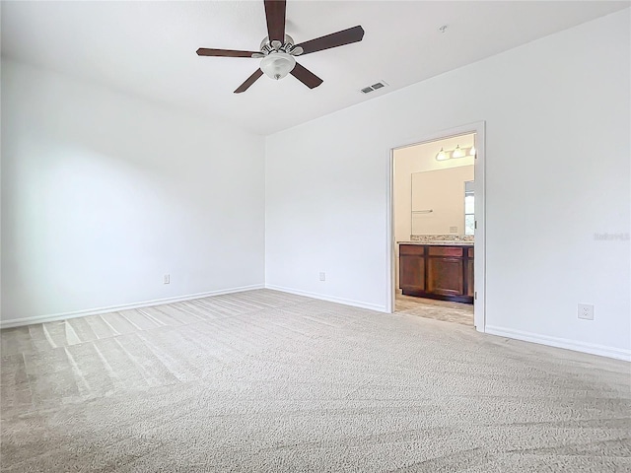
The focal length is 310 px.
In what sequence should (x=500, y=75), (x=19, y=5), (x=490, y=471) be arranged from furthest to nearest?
(x=500, y=75), (x=19, y=5), (x=490, y=471)

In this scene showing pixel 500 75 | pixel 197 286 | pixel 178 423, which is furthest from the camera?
pixel 197 286

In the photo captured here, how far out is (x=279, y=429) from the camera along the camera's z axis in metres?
1.53

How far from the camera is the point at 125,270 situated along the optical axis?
396cm

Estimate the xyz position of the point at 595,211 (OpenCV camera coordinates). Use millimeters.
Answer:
(2224, -200, 2482)

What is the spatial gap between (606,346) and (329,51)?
133 inches

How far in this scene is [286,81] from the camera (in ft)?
11.4

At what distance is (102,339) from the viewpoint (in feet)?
9.37

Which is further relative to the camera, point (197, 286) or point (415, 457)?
point (197, 286)

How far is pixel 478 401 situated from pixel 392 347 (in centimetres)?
92

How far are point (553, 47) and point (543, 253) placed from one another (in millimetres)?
1759

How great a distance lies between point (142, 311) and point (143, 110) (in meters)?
2.60

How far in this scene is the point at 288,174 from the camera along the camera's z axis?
17.0 feet

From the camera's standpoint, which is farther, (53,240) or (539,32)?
(53,240)

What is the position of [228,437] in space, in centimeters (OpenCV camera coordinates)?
(-41, 94, 147)

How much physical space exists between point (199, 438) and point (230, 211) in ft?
13.0

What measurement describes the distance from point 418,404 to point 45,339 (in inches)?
127

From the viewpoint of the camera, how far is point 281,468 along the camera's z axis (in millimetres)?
1272

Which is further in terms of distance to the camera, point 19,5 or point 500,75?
point 500,75

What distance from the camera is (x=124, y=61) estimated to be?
3.12 m

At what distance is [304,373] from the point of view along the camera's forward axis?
2.14 meters

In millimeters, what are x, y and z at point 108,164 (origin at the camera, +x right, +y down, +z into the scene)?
(-2530, -888, 3820)

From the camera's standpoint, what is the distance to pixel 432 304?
437cm
